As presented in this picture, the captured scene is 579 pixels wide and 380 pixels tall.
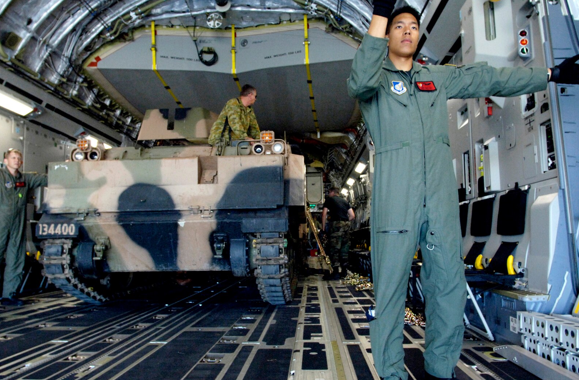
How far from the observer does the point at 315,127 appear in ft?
36.6

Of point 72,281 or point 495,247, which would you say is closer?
point 495,247

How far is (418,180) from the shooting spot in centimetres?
215

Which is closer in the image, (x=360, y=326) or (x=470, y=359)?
(x=470, y=359)

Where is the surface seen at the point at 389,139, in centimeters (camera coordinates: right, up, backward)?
(50, 25, -224)

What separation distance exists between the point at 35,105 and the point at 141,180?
4.06 m

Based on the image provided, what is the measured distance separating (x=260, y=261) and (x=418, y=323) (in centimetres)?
152

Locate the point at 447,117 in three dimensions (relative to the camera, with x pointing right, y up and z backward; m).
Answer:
(0.80, 0.37, -2.29)

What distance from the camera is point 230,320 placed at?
13.5 feet

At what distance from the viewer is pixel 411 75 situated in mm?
2353

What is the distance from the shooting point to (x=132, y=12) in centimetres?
745

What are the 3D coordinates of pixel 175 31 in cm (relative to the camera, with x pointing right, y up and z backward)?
(-205, 284, -799)

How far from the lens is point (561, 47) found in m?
2.89

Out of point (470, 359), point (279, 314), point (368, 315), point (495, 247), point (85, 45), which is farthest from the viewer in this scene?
point (85, 45)

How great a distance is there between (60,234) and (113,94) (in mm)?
5232

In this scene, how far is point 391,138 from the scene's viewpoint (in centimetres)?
224

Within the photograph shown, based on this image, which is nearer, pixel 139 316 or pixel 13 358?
pixel 13 358

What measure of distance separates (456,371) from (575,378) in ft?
1.91

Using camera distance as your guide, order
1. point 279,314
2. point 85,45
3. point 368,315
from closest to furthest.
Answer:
1. point 368,315
2. point 279,314
3. point 85,45

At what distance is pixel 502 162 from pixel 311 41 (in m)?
4.89

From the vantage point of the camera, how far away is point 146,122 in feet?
21.2

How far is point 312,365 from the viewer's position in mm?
2639

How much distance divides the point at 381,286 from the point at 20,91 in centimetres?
693
